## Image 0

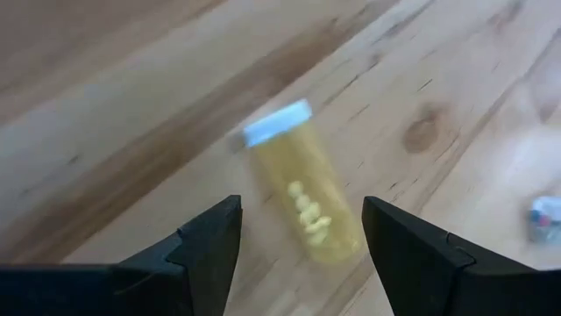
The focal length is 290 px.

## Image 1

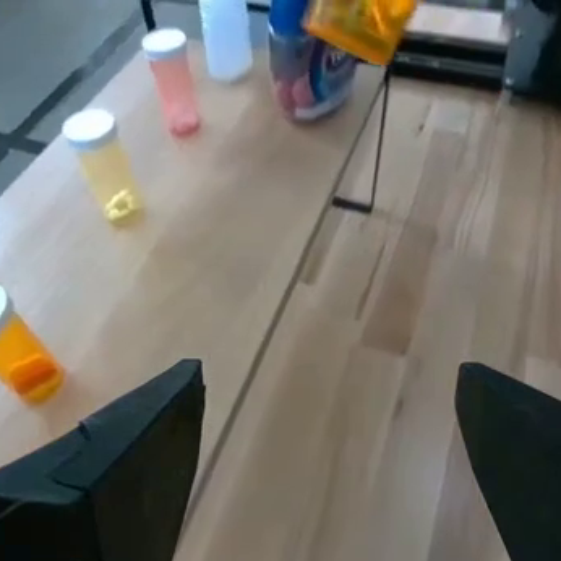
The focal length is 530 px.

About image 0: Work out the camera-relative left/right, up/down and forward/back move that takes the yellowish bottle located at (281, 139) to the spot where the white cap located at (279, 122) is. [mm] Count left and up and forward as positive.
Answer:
[1, 7, -2]
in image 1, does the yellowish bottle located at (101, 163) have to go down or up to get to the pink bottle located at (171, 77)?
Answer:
up
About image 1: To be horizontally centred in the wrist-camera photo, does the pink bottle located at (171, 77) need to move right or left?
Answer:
right
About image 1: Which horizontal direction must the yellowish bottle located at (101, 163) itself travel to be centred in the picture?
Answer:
right
